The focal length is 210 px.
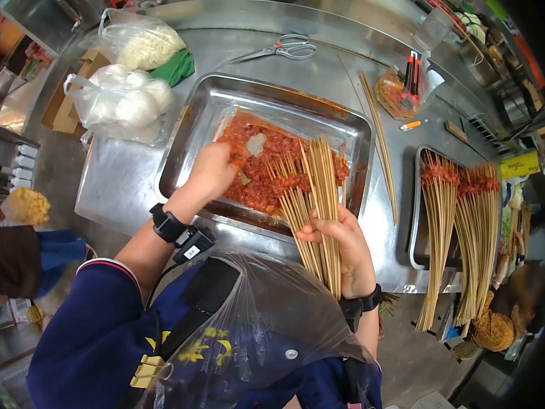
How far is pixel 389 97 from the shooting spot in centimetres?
40.4

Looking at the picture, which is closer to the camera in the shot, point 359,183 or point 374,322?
point 374,322

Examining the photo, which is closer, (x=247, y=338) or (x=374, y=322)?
(x=247, y=338)

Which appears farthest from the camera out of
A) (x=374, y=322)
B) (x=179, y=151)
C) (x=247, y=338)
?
(x=179, y=151)

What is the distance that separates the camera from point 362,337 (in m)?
0.277

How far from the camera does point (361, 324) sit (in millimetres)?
278

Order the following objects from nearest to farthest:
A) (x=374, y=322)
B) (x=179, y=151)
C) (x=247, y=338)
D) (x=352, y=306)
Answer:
(x=247, y=338)
(x=352, y=306)
(x=374, y=322)
(x=179, y=151)

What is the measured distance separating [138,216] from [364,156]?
48.8 cm

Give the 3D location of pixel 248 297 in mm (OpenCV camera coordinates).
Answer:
(-22, 92, 193)

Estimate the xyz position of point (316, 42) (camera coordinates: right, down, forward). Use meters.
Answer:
(0.137, -0.438, 0.439)

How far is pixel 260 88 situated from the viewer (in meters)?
0.403

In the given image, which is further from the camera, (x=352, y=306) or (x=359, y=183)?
(x=359, y=183)

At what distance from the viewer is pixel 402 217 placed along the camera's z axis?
16.82 inches

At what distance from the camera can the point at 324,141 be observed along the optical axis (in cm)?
26.9

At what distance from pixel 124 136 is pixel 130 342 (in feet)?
1.239

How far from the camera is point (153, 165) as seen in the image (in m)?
0.397

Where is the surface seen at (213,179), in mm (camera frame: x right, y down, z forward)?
(-80, -33, 277)

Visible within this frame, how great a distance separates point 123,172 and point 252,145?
0.298 m

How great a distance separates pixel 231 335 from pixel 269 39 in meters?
0.603

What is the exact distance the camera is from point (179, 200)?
0.270 metres

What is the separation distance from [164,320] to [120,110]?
338mm

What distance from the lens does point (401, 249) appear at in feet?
1.372

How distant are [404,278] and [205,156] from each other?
501 mm
